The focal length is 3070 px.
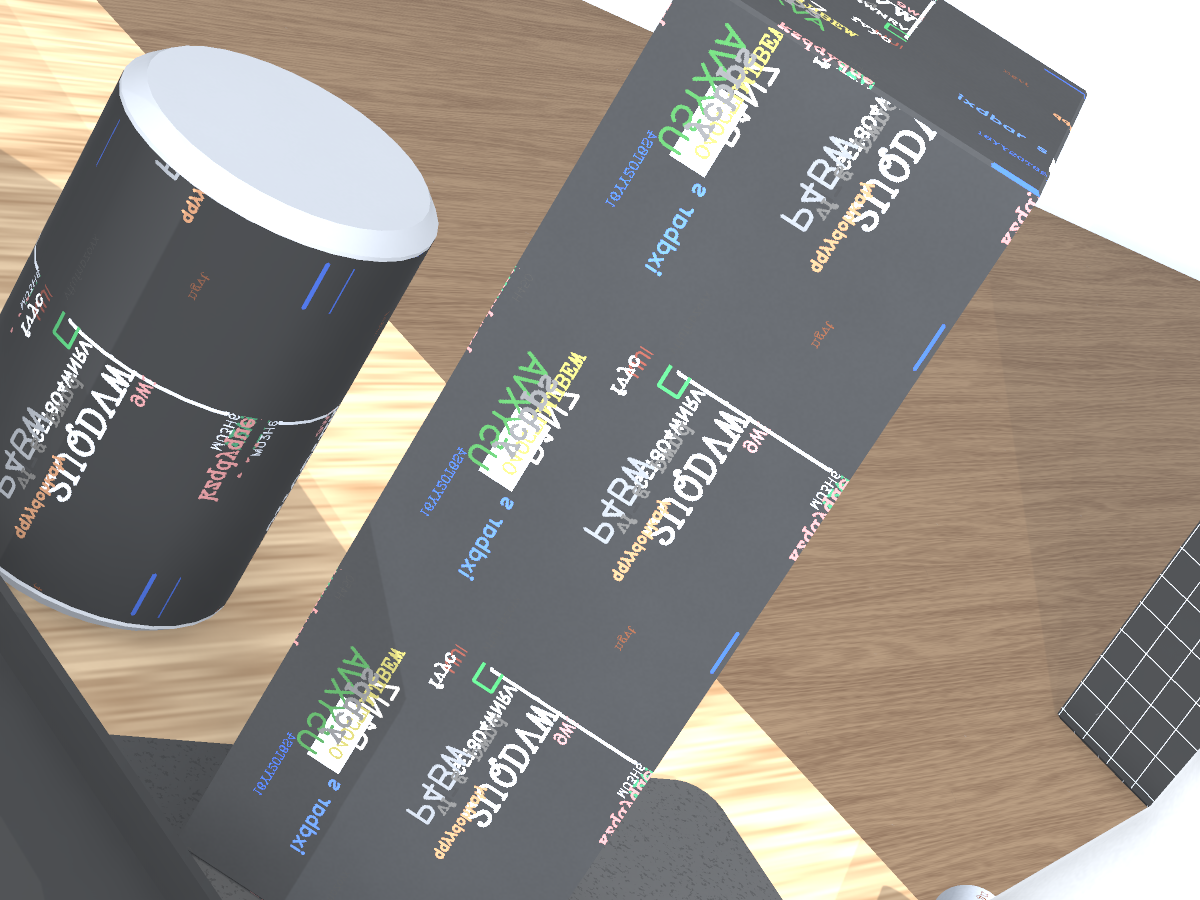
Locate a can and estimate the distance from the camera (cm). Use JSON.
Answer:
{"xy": [192, 331], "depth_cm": 62.8}

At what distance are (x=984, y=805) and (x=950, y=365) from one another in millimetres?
979

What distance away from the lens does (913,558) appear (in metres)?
3.22

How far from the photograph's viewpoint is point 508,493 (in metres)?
0.57

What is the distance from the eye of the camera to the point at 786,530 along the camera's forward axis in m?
0.56

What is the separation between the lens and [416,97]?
3.56m

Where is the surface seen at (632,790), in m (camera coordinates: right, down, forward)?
(0.006, 0.065, 0.583)

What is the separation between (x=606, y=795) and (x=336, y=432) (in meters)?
0.23

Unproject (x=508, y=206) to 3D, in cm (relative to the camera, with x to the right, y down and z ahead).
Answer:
(-10.2, -27.2, 343.3)

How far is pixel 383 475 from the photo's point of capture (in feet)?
2.58

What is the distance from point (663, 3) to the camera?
4159mm

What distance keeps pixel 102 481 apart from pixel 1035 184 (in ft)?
0.72

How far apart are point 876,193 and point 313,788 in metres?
0.17

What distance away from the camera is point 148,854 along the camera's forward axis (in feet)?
1.96

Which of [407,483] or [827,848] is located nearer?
[407,483]

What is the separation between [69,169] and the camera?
2.749 ft

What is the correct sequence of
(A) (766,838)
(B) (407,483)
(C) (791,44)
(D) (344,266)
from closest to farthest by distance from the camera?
(C) (791,44) → (B) (407,483) → (D) (344,266) → (A) (766,838)

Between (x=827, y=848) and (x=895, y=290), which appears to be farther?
(x=827, y=848)
